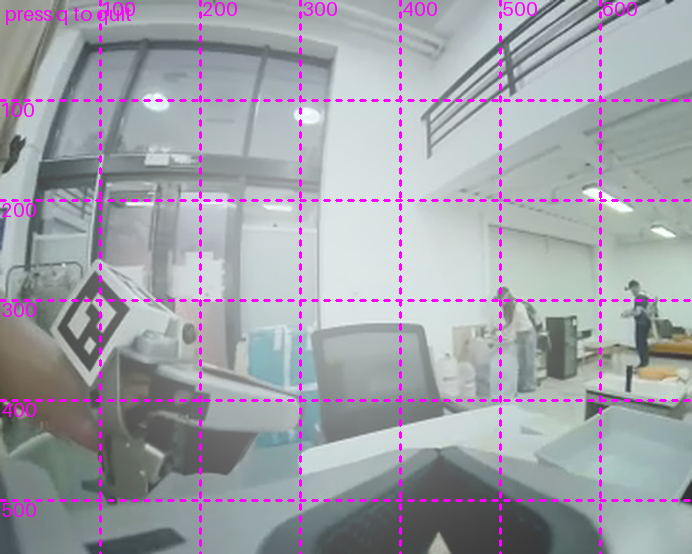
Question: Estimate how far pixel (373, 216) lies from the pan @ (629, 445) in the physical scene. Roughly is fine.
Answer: about 3.4 m

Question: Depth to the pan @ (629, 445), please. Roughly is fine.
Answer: about 0.2 m

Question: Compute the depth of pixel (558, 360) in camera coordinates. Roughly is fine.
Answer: about 3.5 m

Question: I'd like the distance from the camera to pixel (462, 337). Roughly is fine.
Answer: about 3.5 m

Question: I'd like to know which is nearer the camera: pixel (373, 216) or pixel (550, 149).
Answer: pixel (550, 149)

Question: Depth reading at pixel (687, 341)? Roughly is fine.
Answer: about 2.7 m

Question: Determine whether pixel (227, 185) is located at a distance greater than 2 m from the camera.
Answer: yes

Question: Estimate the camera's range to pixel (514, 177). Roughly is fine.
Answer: about 3.1 m

